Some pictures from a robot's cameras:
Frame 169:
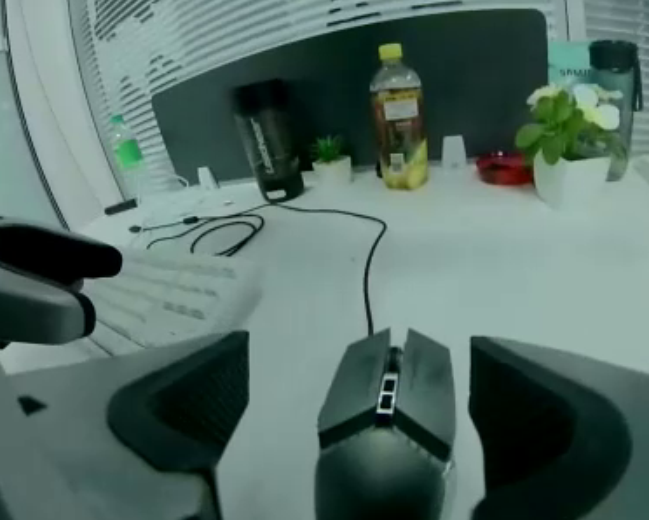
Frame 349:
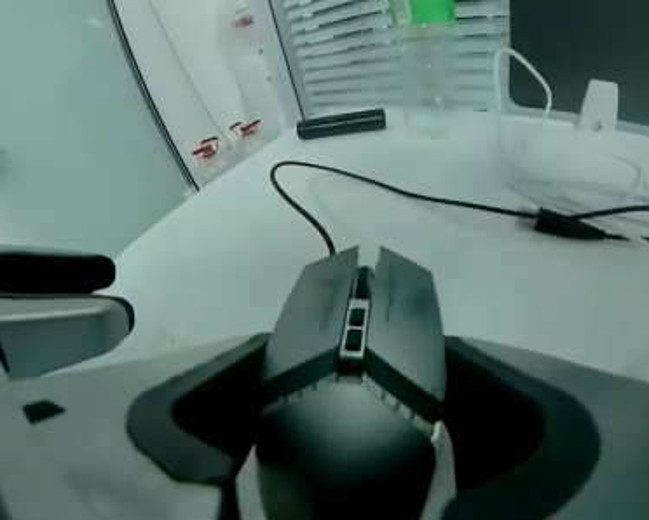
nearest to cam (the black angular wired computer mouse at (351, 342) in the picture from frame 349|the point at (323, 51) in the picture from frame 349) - the black angular wired computer mouse at (351, 342) in the picture from frame 349
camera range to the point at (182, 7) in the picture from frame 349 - 87 centimeters
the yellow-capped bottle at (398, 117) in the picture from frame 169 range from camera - 29 centimeters
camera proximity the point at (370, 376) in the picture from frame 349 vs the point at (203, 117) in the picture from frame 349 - the point at (370, 376) in the picture from frame 349
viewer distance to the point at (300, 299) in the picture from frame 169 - 23 centimeters
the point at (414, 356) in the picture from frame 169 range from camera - 13 centimeters
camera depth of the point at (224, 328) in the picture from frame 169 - 20 centimeters
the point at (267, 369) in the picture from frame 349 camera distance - 10 centimeters
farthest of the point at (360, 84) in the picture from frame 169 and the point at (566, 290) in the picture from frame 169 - the point at (360, 84) in the picture from frame 169
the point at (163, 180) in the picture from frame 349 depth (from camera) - 111 centimeters
